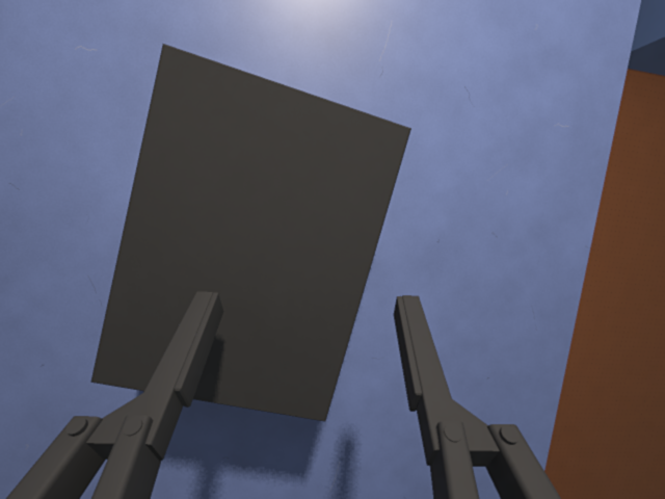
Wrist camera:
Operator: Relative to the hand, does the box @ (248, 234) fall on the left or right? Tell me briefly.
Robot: From what I can see, left.
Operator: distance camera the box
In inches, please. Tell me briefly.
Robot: Maybe 5.8 inches.
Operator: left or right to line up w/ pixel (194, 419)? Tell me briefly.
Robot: Left, as far as I can tell.
